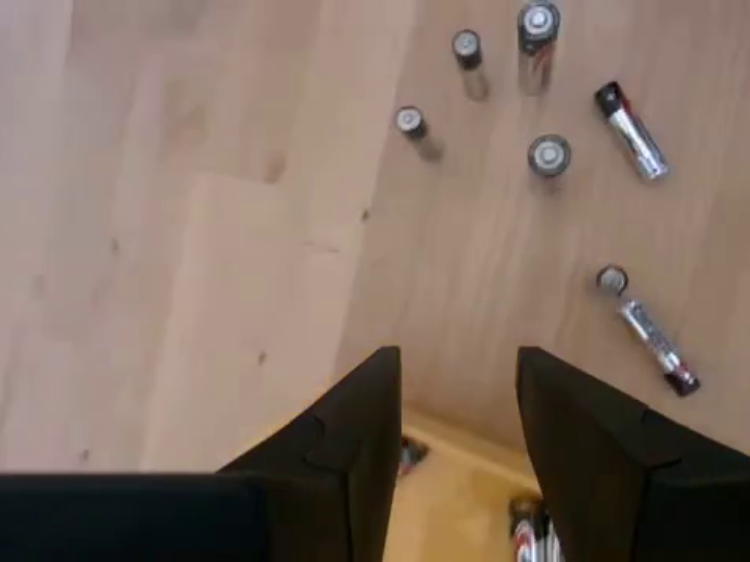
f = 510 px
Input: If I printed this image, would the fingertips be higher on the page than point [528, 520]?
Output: Yes.
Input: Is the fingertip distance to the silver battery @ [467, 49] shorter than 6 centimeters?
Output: No.
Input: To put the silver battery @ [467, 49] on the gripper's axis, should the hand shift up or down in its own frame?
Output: Up.
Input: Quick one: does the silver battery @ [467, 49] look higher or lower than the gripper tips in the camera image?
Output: Higher.
